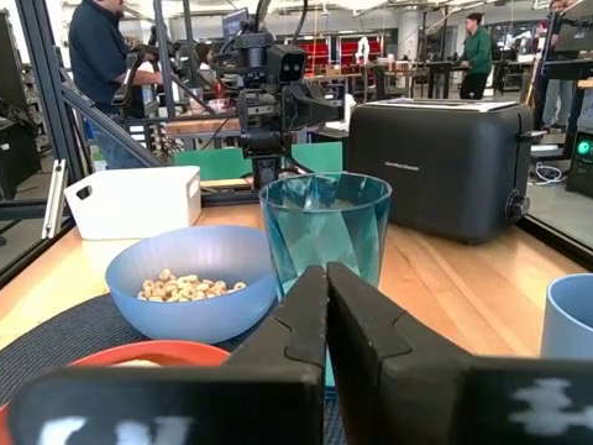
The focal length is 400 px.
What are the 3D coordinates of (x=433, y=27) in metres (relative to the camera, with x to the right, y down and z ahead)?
(1.543, -2.207, 4.587)

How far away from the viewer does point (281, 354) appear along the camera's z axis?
0.061 metres

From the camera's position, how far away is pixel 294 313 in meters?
0.075

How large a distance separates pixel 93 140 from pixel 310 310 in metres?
0.794

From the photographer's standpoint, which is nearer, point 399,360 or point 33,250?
point 399,360

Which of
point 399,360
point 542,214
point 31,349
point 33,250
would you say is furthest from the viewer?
point 542,214

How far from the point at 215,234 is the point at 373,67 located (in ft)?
15.531

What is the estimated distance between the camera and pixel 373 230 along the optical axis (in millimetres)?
226

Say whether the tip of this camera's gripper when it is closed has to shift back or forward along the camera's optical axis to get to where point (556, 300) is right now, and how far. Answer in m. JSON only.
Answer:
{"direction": "forward", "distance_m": 0.152}

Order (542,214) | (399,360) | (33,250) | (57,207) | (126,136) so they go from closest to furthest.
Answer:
1. (399,360)
2. (33,250)
3. (57,207)
4. (126,136)
5. (542,214)

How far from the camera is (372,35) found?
4.682m

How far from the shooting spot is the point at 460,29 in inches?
178.47

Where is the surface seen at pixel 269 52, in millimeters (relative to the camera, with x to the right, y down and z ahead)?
(-41, -256, 601)

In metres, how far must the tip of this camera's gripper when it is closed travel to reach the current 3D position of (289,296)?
0.028

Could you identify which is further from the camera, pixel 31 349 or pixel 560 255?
pixel 560 255

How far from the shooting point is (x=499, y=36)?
4539mm

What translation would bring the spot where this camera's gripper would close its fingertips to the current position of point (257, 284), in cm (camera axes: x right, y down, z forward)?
(-3.9, 3.6, 23.4)

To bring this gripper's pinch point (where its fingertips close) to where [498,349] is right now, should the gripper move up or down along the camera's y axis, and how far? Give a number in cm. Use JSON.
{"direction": "down", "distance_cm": 9.2}

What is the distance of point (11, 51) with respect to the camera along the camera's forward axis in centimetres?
343.3

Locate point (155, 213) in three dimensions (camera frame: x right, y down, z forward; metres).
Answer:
(-0.221, -0.014, 0.616)

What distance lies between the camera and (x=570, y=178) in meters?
3.497

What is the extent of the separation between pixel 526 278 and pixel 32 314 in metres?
0.557

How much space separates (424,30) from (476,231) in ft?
15.681

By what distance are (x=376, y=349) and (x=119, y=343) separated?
0.375m

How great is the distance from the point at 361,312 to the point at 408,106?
0.538 metres

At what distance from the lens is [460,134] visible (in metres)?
0.504

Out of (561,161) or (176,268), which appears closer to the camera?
(176,268)
